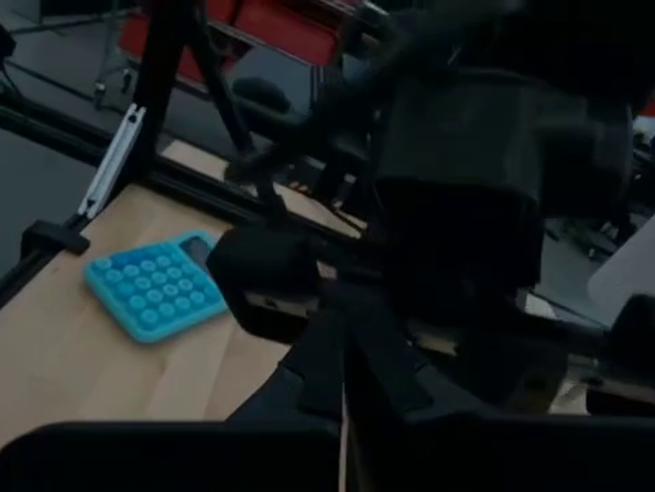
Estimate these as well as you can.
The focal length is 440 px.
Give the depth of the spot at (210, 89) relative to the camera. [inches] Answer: 20.8
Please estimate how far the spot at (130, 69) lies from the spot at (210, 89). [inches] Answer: 109.2
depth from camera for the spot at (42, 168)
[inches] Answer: 73.8
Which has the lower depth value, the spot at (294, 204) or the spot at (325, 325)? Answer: spot at (325, 325)
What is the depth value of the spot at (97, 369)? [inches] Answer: 13.8
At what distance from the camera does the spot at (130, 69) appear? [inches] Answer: 111.8
